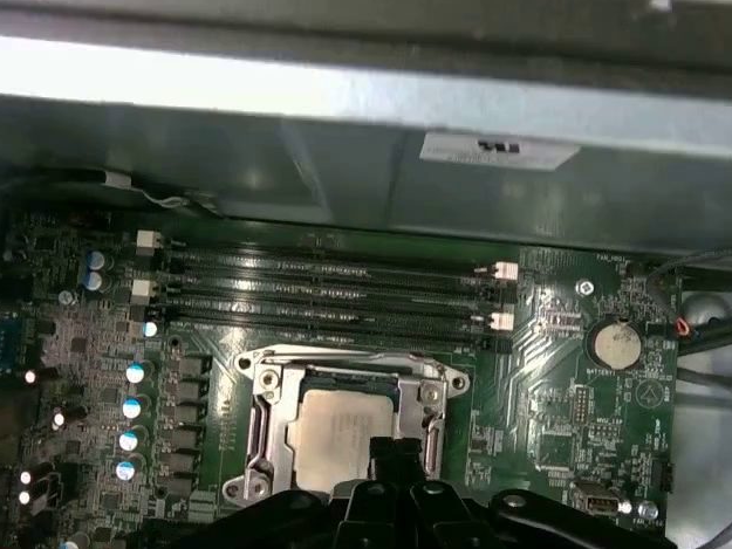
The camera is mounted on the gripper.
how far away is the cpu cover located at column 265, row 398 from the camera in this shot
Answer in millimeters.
~200 mm.
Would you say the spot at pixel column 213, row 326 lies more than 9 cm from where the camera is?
Yes.
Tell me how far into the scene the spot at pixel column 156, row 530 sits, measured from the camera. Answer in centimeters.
~19.7 cm.
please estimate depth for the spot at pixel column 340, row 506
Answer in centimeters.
~11.4 cm.
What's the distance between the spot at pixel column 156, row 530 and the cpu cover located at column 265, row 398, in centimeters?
~7.4 cm.
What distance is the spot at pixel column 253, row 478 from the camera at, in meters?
~0.197 m.
